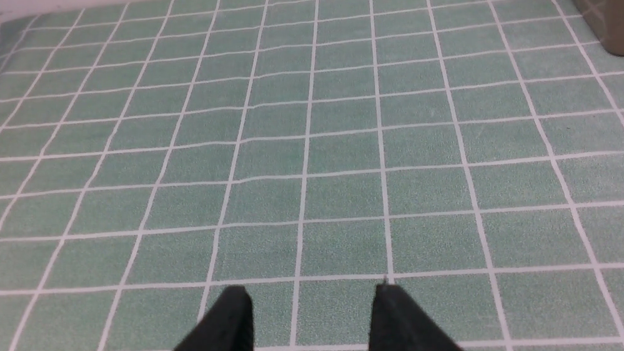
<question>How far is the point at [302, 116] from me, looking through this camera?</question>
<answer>About 39.7cm</answer>
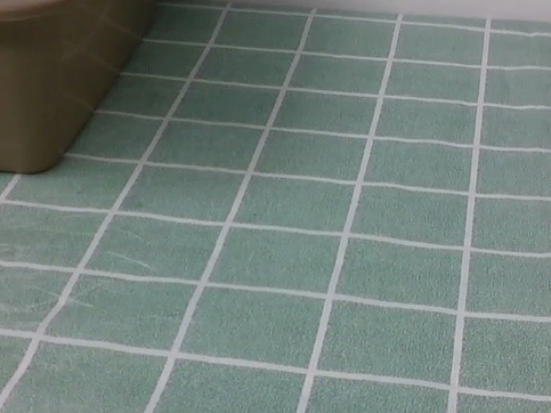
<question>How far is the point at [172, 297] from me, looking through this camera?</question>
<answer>About 38.0cm</answer>
